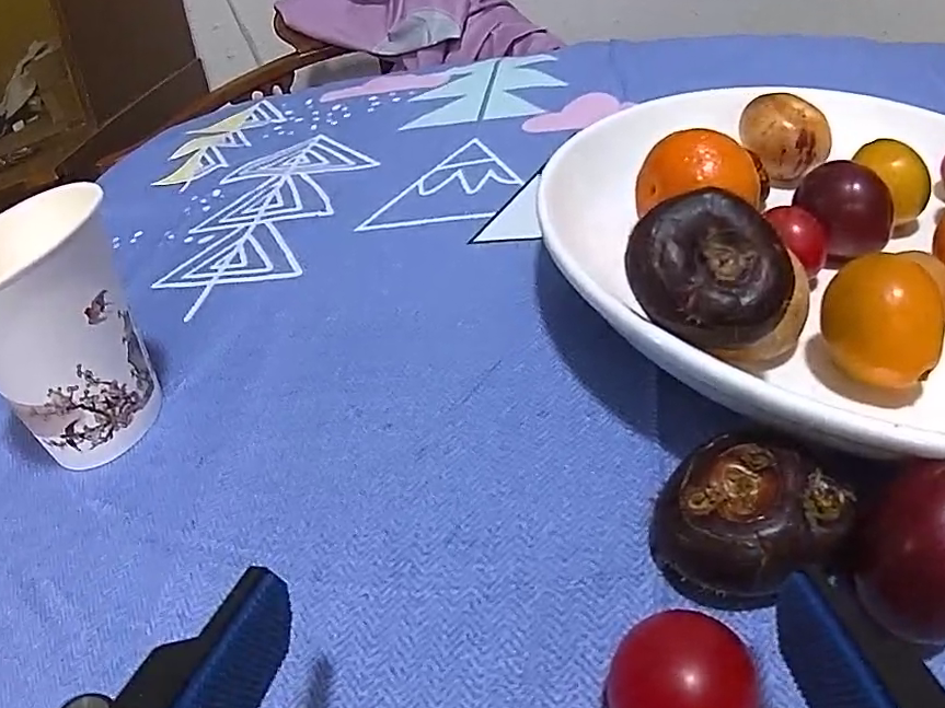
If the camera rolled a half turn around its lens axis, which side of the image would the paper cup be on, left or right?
right

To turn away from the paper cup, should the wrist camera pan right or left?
right

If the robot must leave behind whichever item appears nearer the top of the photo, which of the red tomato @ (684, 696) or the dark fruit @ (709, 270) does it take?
the red tomato

